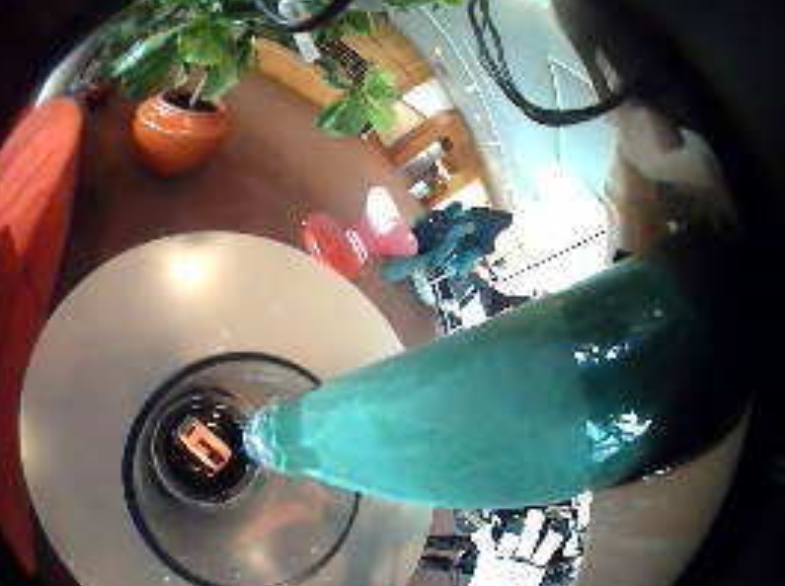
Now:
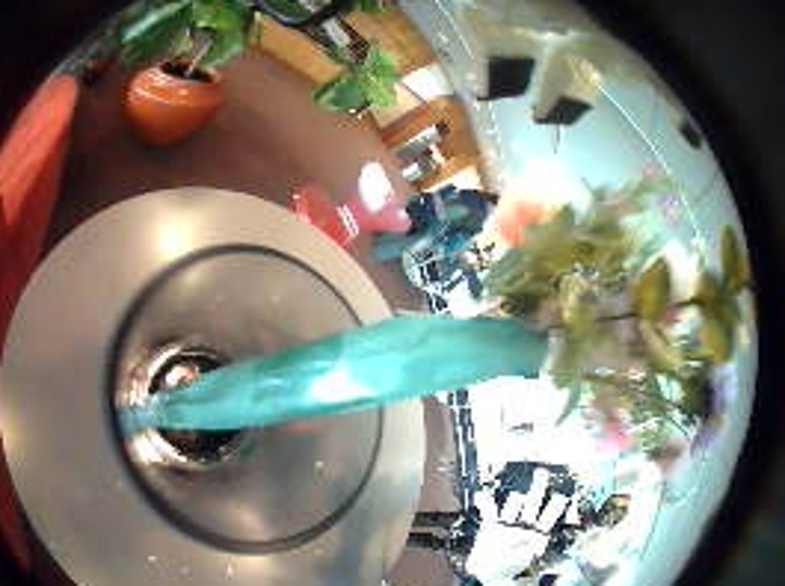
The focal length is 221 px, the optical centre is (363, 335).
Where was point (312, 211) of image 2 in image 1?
[320, 238]
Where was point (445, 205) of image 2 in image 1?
[453, 223]
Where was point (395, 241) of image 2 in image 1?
[405, 262]
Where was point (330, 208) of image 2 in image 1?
[338, 234]
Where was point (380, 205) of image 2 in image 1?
[388, 228]
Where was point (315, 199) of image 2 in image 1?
[323, 225]
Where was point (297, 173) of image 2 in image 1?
[306, 198]
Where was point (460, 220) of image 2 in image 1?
[469, 236]
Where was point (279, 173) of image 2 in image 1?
[288, 199]
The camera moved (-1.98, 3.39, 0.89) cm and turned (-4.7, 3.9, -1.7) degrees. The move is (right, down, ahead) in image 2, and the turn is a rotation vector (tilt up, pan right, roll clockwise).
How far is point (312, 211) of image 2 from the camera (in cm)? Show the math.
In image 1: (320, 238)
Lens distortion: too large to triangulate
Depth by eye ≈ 111.0 cm
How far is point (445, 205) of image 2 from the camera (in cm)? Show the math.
In image 1: (453, 223)
Lens distortion: too large to triangulate
Depth by eye ≈ 199.5 cm
